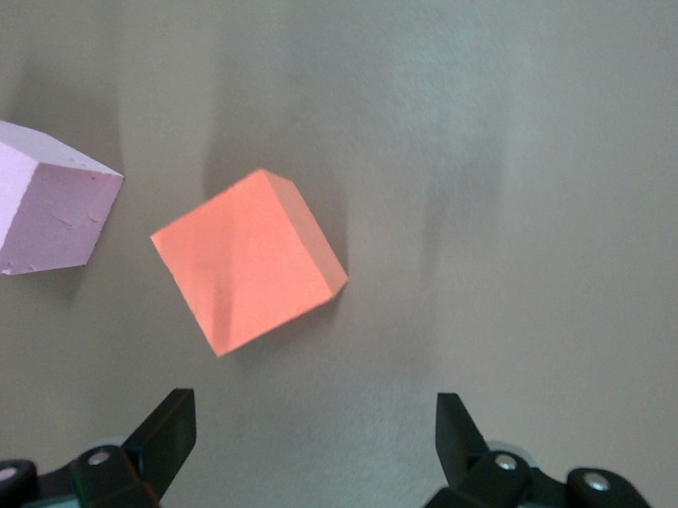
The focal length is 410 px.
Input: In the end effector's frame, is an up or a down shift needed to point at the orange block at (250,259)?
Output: up
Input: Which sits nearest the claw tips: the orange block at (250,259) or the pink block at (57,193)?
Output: the orange block
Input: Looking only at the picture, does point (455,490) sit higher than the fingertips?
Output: no
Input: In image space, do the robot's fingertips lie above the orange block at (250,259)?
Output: no
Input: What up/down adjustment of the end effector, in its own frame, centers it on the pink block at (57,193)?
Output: up 9.1 cm
